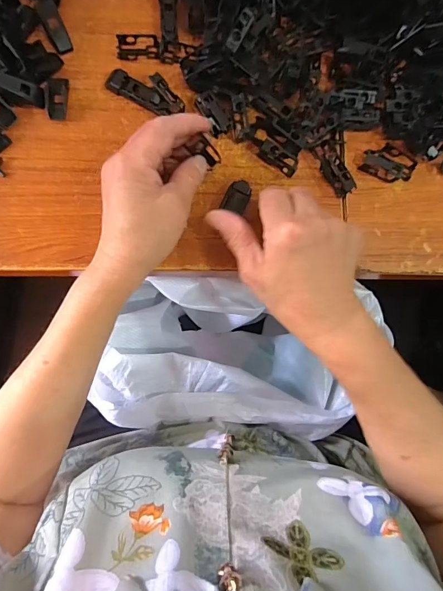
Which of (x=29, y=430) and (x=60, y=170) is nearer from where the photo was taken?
(x=29, y=430)

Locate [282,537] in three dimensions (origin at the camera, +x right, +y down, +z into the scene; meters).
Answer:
(0.037, 0.145, 0.234)

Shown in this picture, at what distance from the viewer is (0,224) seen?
0.338 m

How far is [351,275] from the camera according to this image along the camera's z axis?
30.7 centimetres

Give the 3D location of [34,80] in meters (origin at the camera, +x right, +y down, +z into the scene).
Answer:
(-0.169, -0.194, 0.352)

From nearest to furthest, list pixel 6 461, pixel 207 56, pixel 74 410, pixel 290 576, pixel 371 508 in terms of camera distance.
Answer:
pixel 290 576 < pixel 371 508 < pixel 6 461 < pixel 74 410 < pixel 207 56

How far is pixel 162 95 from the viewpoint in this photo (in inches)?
14.07

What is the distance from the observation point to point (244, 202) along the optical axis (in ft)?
1.178

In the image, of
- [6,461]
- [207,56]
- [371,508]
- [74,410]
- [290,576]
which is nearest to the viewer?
[290,576]

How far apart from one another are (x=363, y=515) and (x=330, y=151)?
1.024ft

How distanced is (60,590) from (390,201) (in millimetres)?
395

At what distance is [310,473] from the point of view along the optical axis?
0.280m

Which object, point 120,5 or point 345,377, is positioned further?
point 120,5

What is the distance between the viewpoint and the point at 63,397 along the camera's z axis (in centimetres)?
30.6

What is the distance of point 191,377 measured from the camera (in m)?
0.445

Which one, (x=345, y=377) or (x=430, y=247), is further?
(x=430, y=247)

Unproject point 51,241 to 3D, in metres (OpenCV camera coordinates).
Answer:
(-0.150, -0.048, 0.341)

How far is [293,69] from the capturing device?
1.193 ft

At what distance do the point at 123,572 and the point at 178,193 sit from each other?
24.9 cm

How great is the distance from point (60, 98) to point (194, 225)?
0.546 ft

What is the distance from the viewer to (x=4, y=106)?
1.132ft

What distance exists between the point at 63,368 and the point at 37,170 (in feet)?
0.594

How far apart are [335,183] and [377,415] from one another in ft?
0.706
